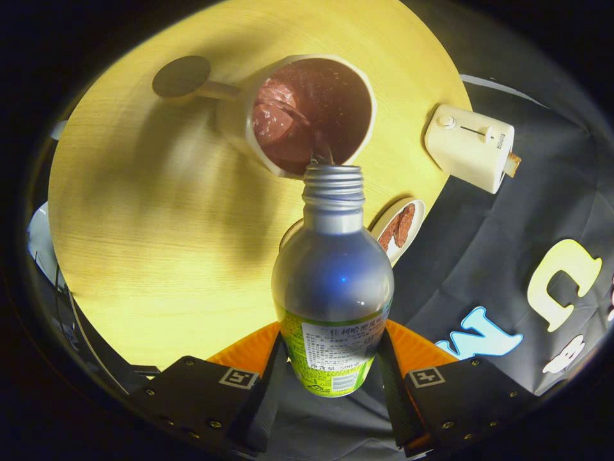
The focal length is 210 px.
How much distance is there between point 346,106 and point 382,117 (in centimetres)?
18.2

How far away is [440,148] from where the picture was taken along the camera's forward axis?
30.5 centimetres

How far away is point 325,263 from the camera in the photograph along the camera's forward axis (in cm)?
8.3

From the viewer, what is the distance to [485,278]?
463 millimetres

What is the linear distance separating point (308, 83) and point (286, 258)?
0.149 meters

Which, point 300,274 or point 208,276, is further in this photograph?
point 208,276

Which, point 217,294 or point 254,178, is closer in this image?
point 254,178

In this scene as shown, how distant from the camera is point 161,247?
0.183 m

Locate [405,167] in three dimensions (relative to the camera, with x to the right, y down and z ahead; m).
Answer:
(0.183, -0.141, 0.352)

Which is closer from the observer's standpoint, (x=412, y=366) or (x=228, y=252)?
(x=412, y=366)

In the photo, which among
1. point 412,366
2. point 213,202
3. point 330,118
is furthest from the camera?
point 213,202

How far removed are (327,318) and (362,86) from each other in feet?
0.494

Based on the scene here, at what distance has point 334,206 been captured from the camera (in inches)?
3.30

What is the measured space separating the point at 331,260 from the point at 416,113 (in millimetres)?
372

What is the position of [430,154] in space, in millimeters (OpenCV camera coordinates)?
(265, -198, 377)

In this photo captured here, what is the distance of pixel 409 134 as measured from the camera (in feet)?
1.001

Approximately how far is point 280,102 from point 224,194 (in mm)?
114

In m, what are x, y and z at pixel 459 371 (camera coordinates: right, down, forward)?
(0.063, 0.069, 0.051)

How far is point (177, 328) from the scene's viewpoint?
0.236 meters

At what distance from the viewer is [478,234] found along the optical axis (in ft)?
1.628

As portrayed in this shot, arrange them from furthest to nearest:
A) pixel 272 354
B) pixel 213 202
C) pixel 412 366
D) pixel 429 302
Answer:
1. pixel 429 302
2. pixel 213 202
3. pixel 272 354
4. pixel 412 366

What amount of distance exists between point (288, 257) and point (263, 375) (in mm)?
66

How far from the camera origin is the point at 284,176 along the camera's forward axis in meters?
0.113
